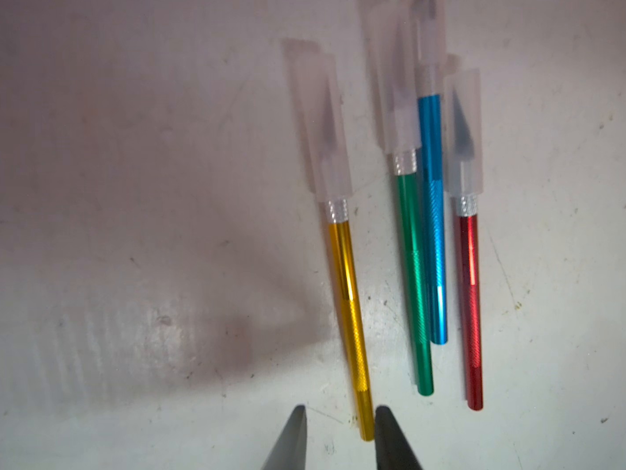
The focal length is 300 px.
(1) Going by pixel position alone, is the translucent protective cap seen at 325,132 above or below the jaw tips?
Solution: above
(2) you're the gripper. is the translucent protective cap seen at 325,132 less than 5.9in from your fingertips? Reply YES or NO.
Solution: YES
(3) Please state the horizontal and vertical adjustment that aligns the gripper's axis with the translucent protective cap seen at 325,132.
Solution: left 0.2in, then up 3.1in
